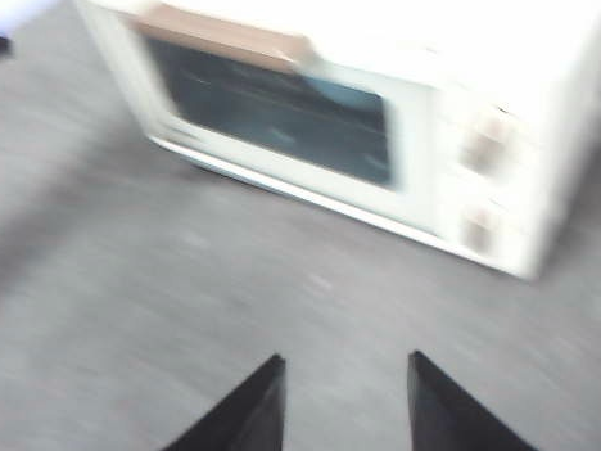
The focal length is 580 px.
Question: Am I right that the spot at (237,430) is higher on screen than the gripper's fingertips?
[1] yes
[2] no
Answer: 2

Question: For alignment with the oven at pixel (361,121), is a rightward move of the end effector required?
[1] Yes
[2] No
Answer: 1

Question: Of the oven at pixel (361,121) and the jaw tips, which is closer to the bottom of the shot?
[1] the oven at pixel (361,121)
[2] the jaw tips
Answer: 2

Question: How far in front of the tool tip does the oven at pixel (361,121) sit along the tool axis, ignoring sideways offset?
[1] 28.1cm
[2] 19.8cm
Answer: 1

